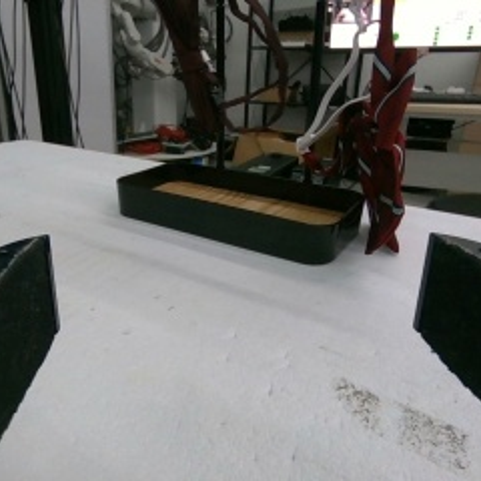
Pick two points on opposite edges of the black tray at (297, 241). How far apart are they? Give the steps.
True size ≈ 19.7 cm
Opposite edges: (119, 190), (358, 232)
Size in pixels = √((358 - 119)² + (232 - 190)²) = 243 px
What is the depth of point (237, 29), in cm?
320.6
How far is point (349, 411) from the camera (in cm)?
17.8
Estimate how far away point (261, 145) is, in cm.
270.2
